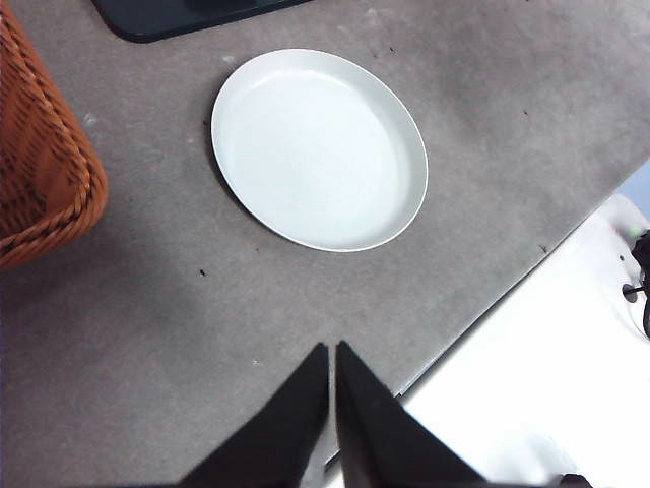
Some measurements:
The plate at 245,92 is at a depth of 38 cm.
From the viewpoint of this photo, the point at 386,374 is 35 cm away.
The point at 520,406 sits 38 cm from the camera.
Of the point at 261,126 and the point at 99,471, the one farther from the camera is the point at 261,126.
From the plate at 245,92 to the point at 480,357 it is 29 cm.
